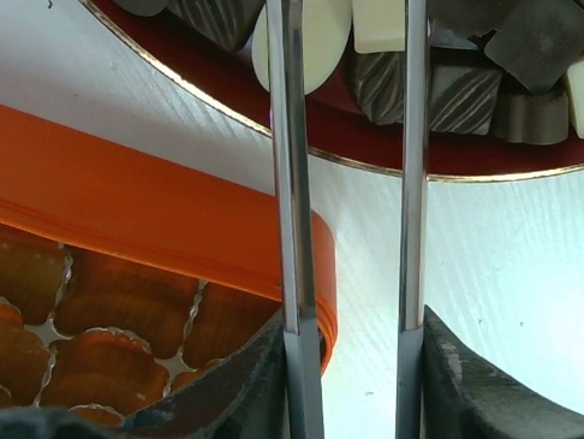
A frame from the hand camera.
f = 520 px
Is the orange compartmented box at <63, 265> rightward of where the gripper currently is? No.
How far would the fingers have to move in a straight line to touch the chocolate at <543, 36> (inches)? 4.0
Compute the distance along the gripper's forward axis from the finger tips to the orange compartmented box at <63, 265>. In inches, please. 1.2
